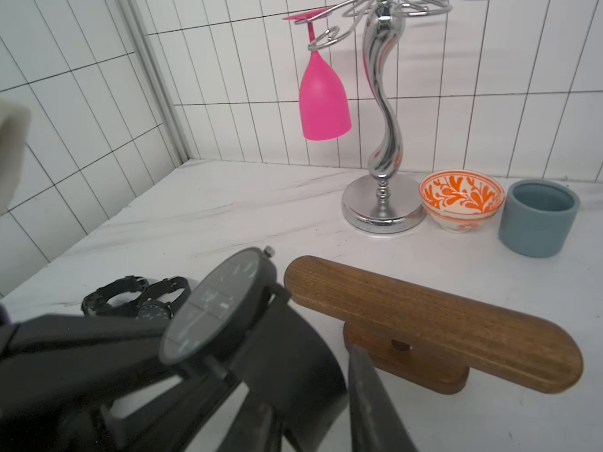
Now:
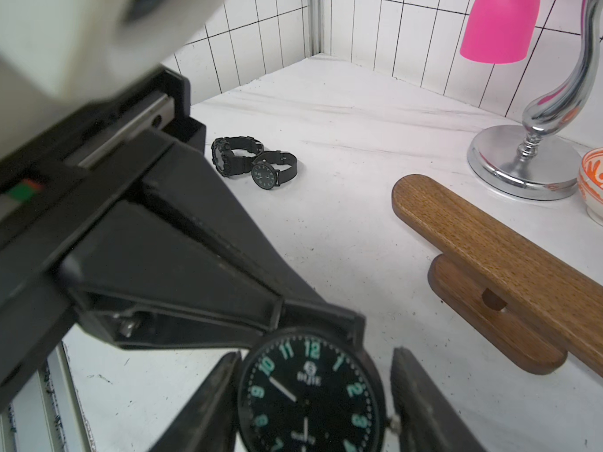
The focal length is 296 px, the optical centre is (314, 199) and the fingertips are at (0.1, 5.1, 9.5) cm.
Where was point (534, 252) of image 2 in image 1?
[408, 290]
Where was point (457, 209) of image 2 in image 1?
[342, 276]
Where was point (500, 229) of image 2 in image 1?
[379, 280]
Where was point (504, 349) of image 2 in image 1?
[426, 384]
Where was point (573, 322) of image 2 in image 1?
[454, 339]
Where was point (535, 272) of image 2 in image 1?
[415, 307]
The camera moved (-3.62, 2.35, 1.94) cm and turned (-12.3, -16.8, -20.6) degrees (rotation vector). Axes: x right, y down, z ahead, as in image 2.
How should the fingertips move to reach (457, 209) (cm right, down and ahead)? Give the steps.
Match in image 1: (342, 276)
Lens distortion: small
Without the rotation = (342, 276) rotated by (12.3, 16.8, 20.6) degrees = (411, 235)
Disparity in x = 411 − 457 = -46 px
Pixels from centre = 411 − 314 = 97 px
Depth = (focal length × move right − pixels from centre × move ahead) / disparity = (296 × (-3.62) − 97 × 1.94) / (-46) = (-1071.52 − 188.18) / (-46) = -1259.7 / (-46) = 27.4 cm
Right of the camera = (x − centre x) × depth / focal length = (457 − 314) × 27.4 / 296 = 13.2 cm
Down from the camera = (y − centre y) × depth / focal length = (209 − 199) × 27.4 / 296 = 0.9 cm
From the fingertips = (right, down, depth) − fingertips = (13.2, 0.9, 27.4) − (0.1, 5.1, 9.5) = (13.1, -4.2, 17.9) cm
Would the fingertips close on that exact spot? no
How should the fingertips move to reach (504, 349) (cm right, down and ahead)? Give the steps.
Match in image 1: (426, 384)
Lens distortion: small, but non-square pixels can throw off triangulation
Estimated depth ≈ 26.8 cm
Right of the camera ≈ 17.3 cm
Down from the camera ≈ 12.7 cm
From the fingertips = (right, down, depth) − fingertips = (17.3, 12.7, 26.8) − (0.1, 5.1, 9.5) = (17.2, 7.6, 17.3) cm
Would the fingertips close on that exact spot? no
